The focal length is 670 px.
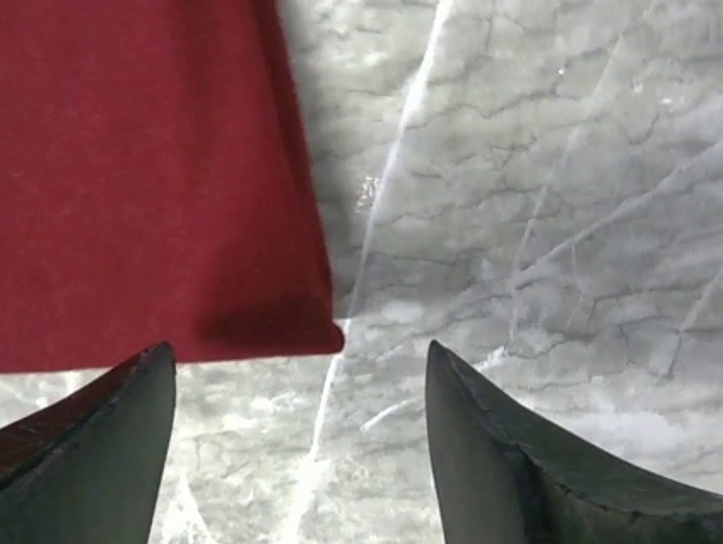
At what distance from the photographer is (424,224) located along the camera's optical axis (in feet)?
0.515

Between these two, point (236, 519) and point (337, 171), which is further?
point (236, 519)

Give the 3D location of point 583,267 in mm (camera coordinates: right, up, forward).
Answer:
(50, 1, 154)

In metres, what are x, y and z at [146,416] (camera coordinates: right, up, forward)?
(-0.040, -0.027, 0.123)

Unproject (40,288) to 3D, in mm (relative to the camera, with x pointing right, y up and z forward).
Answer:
(-85, -4, 173)

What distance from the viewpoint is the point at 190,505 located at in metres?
0.214

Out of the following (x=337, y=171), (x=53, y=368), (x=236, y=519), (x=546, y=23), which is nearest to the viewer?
(x=546, y=23)

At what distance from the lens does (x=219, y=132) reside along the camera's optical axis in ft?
0.487

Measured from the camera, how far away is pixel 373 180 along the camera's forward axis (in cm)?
15.5

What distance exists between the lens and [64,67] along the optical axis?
0.151 metres

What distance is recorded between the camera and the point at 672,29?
0.130 m

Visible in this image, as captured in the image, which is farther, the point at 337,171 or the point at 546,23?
the point at 337,171

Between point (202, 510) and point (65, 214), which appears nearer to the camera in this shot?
point (65, 214)

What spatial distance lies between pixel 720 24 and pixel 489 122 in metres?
0.045

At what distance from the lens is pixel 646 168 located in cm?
14.2

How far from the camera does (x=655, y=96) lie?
0.446ft

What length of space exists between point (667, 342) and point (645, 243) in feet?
0.084

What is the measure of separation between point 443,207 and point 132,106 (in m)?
0.074

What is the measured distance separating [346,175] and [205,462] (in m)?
0.105

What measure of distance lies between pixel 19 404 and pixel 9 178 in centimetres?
8.4

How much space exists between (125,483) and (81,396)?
1.6 centimetres

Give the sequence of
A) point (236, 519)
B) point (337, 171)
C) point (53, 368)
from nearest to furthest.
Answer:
point (337, 171) < point (53, 368) < point (236, 519)

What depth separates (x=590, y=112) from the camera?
0.140 metres
